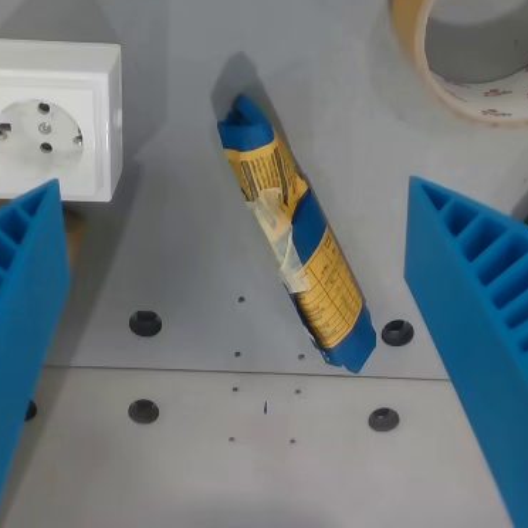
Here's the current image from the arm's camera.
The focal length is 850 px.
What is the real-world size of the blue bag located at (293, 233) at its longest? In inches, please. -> 6.2 inches
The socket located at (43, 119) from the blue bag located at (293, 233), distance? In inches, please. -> 5.1 inches
